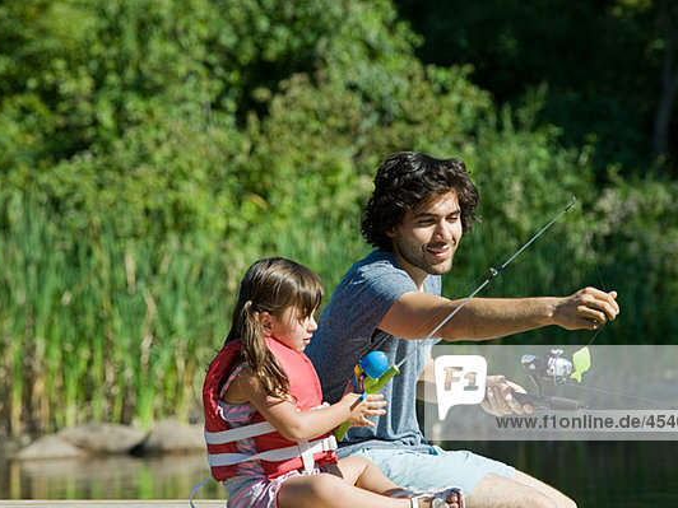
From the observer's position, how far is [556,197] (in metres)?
22.6

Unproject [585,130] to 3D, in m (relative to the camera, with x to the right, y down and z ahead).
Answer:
(3.53, -1.77, 34.18)

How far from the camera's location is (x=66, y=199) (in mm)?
24228

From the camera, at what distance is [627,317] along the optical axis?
521 inches

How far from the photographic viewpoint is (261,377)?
5458 millimetres

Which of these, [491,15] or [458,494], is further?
[491,15]

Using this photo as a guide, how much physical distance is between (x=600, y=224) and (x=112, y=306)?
22.3 ft

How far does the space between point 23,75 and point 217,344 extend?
69.1 ft

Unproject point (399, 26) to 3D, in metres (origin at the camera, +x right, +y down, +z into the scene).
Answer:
(0.79, -2.99, 31.32)

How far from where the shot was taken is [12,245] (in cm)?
1734

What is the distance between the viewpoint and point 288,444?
5.64 m

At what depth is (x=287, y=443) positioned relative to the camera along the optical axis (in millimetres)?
5641

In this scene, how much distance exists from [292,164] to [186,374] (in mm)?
7824

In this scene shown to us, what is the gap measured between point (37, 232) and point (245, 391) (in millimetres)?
11956

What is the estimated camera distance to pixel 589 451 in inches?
537

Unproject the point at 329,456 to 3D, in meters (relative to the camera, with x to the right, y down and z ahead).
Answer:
(-0.02, 0.49, 5.73)

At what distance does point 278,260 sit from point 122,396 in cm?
1162

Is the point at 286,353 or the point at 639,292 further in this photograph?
the point at 639,292

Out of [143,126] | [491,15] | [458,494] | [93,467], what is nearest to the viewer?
[458,494]

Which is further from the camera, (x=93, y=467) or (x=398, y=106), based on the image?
(x=398, y=106)

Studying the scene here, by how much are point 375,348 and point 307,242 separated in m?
12.2

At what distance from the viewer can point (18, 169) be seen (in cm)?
2895

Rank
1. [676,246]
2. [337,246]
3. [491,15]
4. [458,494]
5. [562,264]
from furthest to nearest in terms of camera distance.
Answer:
[491,15], [676,246], [337,246], [562,264], [458,494]
